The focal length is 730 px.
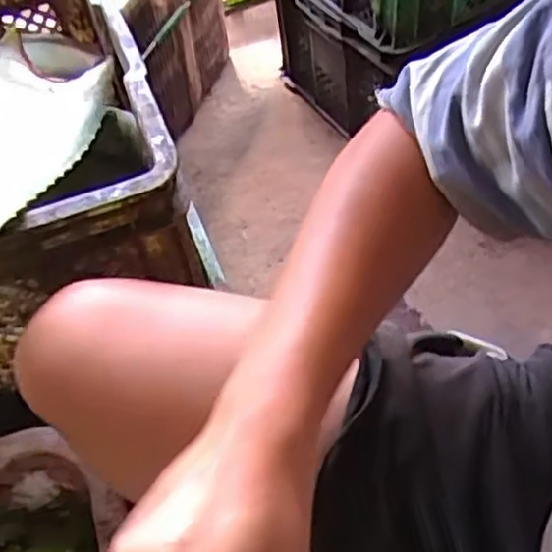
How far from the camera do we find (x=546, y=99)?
1.110 feet

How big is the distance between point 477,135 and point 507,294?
2.708 feet

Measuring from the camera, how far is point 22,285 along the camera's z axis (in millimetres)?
600

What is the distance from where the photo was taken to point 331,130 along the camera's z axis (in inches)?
57.28

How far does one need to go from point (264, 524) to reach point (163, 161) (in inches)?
12.69

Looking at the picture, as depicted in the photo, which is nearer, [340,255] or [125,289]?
[340,255]

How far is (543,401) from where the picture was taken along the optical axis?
0.526m

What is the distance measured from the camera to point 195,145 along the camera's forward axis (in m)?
1.457

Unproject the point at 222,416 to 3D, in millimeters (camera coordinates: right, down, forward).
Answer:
(-27, 71, 378)

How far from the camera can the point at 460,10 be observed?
112.8cm

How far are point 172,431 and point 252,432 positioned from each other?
5.67 inches

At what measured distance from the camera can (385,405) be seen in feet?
1.604

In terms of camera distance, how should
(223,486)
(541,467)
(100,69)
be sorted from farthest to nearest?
(100,69)
(541,467)
(223,486)

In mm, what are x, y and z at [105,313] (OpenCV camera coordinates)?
(-117, 26, 509)

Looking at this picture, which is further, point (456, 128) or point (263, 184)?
point (263, 184)

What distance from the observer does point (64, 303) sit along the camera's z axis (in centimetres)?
51.7

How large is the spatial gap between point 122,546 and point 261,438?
0.252 ft

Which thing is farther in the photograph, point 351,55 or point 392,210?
point 351,55

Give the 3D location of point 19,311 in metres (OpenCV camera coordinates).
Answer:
(-0.216, 0.030, 0.625)

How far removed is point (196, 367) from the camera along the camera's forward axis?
492 mm

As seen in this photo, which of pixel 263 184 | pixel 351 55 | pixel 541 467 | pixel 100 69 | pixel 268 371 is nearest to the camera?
pixel 268 371

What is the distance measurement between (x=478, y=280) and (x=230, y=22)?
102.0cm

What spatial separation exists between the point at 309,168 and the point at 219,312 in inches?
36.35
